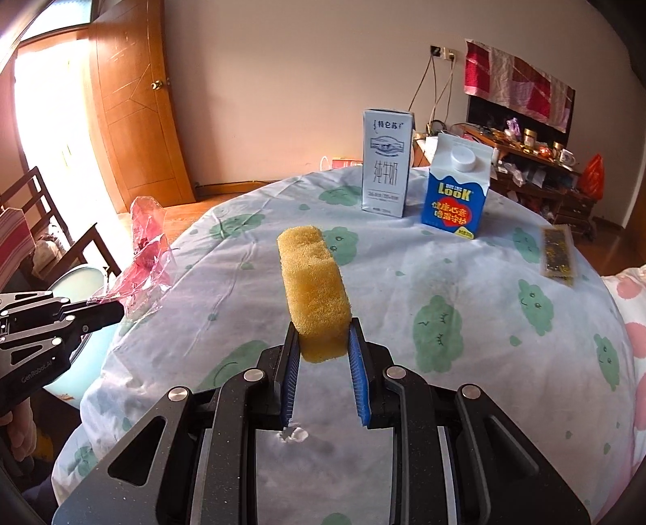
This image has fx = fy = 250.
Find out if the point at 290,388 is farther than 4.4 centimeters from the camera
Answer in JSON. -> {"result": true}
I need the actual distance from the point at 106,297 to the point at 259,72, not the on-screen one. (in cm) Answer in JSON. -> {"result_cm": 163.4}
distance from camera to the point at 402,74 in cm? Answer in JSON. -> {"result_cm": 114.8}
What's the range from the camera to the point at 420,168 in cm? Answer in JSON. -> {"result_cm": 41.9}
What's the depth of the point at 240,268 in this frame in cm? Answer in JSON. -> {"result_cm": 23.7}
